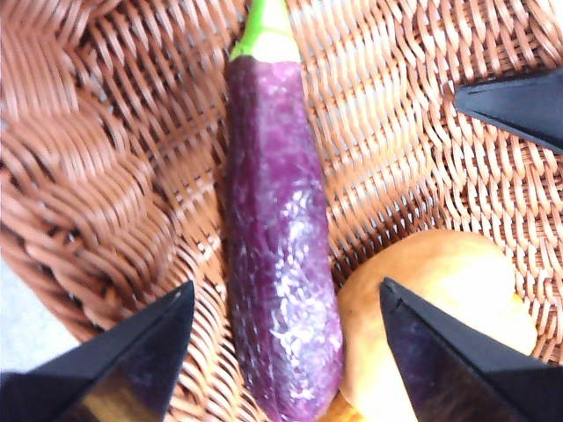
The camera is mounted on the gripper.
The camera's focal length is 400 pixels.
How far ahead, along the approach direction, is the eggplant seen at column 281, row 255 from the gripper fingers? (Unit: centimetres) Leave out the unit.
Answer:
3.5
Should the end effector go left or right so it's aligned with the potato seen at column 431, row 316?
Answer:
right
